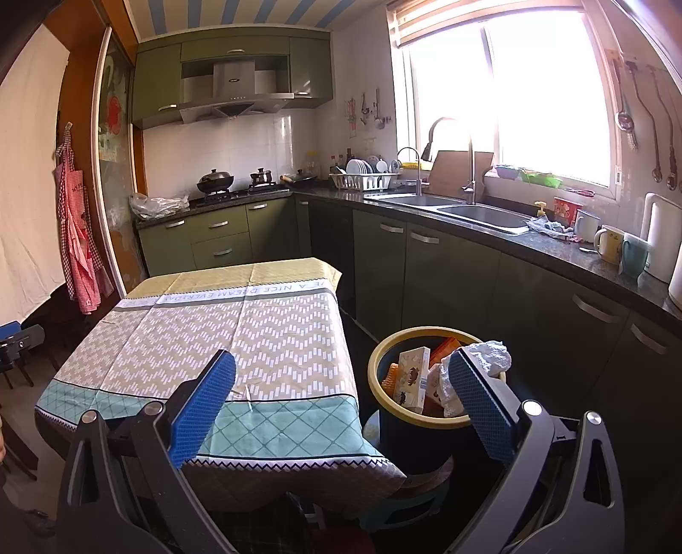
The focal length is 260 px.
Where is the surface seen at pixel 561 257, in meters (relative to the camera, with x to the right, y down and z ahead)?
(0.524, -0.056, 0.450)

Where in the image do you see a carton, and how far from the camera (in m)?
(411, 374), 0.376 m

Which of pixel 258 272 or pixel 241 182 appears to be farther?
pixel 241 182

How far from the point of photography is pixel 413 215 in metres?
0.878

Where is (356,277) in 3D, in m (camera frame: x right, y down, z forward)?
(0.098, -0.019, 1.391)

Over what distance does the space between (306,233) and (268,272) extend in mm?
1310

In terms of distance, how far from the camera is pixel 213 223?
176.0cm

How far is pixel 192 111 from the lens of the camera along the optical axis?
4.940ft

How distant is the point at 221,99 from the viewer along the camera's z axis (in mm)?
1526

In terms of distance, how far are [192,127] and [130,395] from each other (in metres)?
2.400

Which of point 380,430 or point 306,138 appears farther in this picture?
point 306,138

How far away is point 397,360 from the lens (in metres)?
0.451

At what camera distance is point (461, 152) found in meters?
1.122

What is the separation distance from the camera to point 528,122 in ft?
2.812

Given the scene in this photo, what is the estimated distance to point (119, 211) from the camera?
119.2 centimetres

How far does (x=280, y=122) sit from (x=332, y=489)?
268.1 cm

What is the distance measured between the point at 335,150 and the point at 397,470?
2405 millimetres

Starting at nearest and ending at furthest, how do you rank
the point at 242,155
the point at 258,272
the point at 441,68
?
1. the point at 258,272
2. the point at 441,68
3. the point at 242,155
